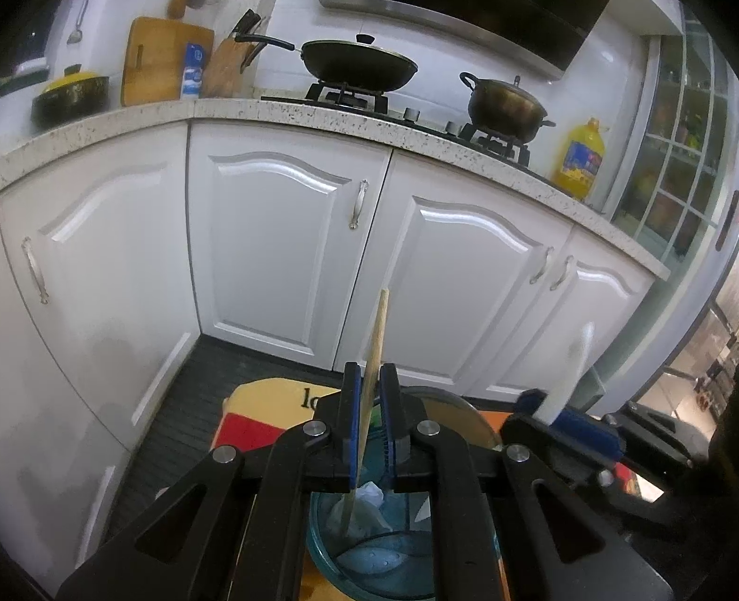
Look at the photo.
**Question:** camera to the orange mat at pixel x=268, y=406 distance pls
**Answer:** ~27.2 centimeters

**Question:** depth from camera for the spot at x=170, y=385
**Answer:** ~69.0 centimeters

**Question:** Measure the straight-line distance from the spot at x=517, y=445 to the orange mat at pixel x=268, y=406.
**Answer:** ~26.1 centimeters

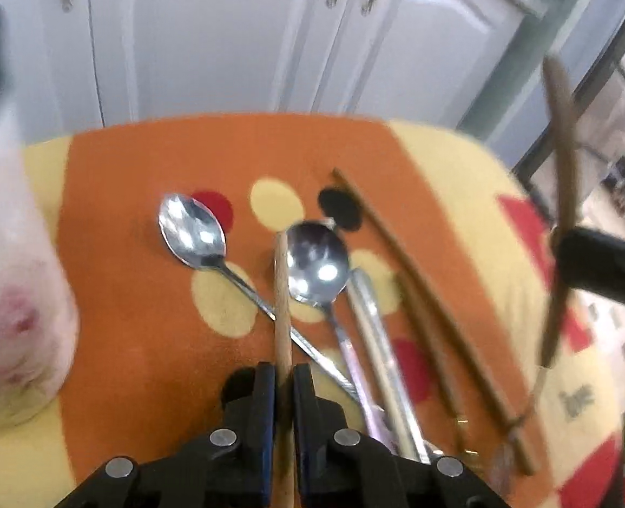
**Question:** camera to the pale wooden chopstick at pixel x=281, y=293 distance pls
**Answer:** ~14.9 centimeters

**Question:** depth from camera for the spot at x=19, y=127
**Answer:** ~44.4 centimeters

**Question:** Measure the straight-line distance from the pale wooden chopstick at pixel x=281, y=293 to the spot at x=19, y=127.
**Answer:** ~70.6 centimeters

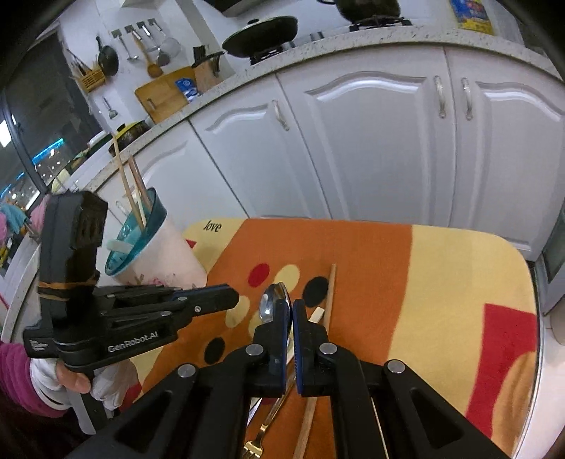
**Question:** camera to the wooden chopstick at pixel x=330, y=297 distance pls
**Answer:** ~20.7 centimeters

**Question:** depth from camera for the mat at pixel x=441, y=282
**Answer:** ~16.6 centimeters

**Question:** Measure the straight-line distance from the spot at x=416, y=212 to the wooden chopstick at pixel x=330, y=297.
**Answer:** ~58.8 centimeters

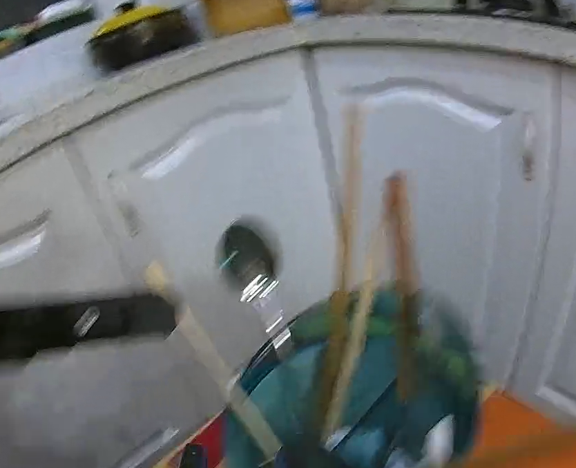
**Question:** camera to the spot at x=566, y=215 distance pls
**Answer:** ~54.9 centimeters

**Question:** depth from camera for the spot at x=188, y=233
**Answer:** ~69.2 centimeters

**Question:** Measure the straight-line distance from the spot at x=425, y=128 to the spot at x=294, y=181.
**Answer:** ~28.0 centimeters

